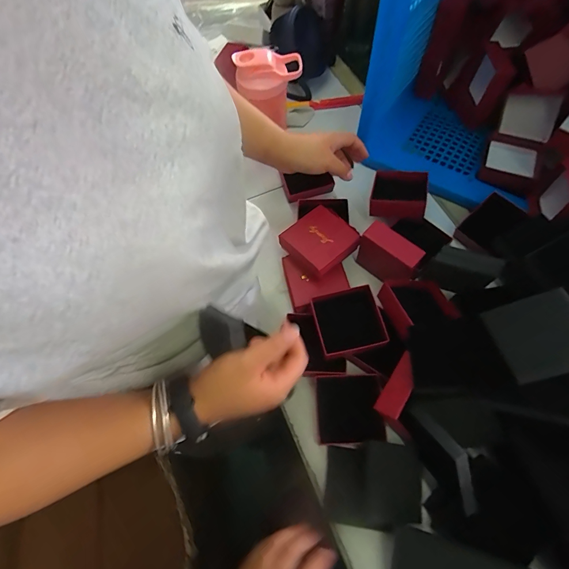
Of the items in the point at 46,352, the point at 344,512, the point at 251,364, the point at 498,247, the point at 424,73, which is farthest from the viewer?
the point at 424,73

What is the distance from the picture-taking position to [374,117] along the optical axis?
61.3 centimetres

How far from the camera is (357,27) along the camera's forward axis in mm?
819

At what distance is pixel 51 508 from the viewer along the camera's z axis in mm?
1185

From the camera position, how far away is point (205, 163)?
254 mm

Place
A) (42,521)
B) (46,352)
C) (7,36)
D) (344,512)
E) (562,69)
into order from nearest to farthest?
(7,36)
(46,352)
(344,512)
(562,69)
(42,521)

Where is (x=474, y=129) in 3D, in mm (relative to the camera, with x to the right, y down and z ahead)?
(371, -302, 689)

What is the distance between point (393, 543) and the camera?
1.362 ft

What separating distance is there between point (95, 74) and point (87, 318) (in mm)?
135

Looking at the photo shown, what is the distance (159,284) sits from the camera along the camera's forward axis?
22.8cm

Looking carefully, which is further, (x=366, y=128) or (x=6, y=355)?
(x=366, y=128)

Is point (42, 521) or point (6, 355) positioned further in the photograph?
point (42, 521)

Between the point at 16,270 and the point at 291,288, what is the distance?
0.411 m

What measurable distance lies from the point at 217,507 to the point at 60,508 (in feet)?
1.792

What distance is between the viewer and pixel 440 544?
38.2 centimetres

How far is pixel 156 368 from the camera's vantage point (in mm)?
353

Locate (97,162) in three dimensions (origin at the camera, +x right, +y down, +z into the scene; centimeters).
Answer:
(-10.4, -6.8, 19.6)

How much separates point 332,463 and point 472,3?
82.6 cm

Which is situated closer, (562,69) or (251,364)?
(251,364)

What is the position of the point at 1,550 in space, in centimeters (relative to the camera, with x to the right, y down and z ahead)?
(-85.1, 79.9, 106.3)

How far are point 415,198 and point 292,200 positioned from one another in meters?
0.221

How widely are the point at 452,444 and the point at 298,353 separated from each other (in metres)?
0.189

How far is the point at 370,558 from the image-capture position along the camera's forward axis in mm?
424
